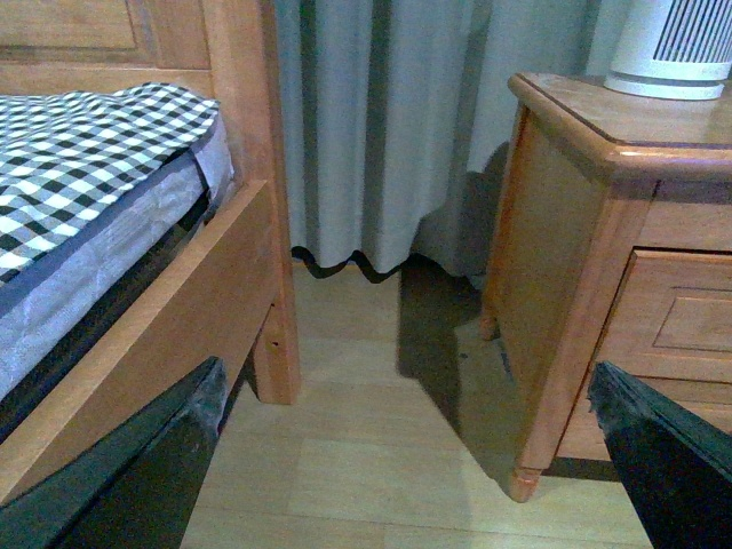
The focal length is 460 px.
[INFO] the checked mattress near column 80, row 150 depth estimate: 33 centimetres.
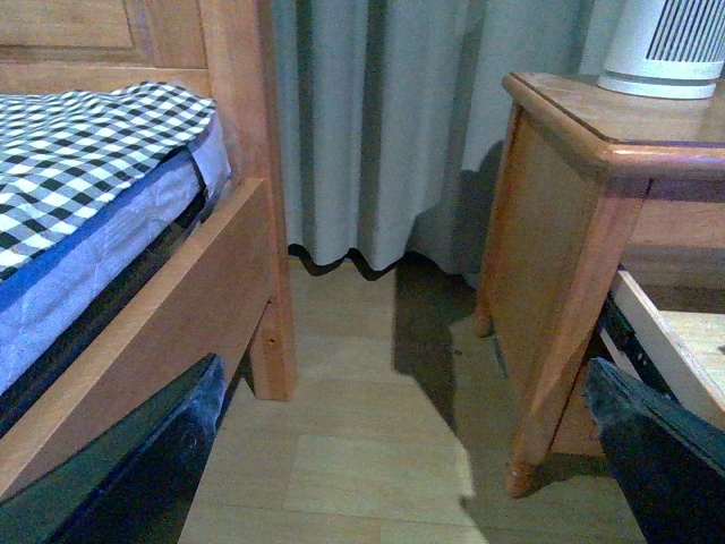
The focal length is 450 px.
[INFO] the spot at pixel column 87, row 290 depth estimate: 29 centimetres.
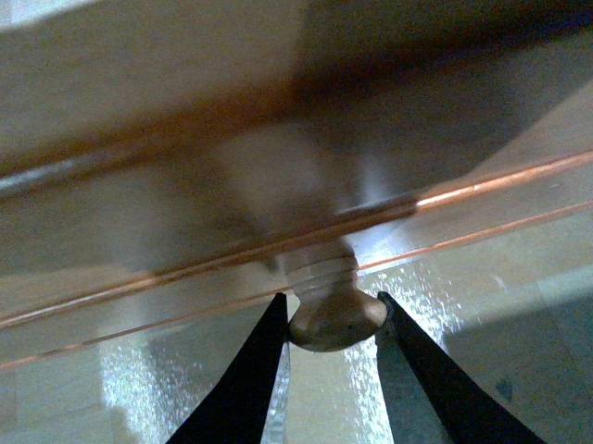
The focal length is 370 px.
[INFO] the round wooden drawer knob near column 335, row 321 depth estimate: 8 centimetres.
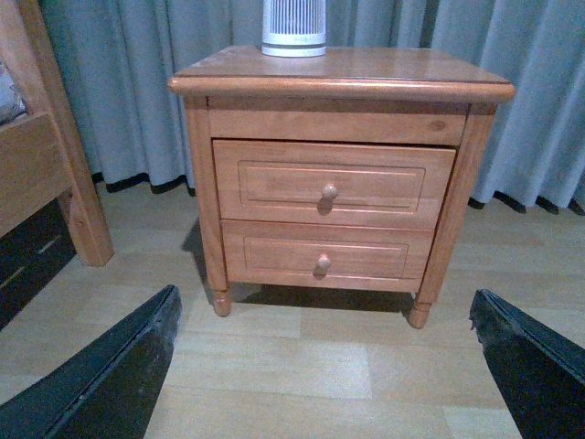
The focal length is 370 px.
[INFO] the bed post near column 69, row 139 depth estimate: 73 centimetres.
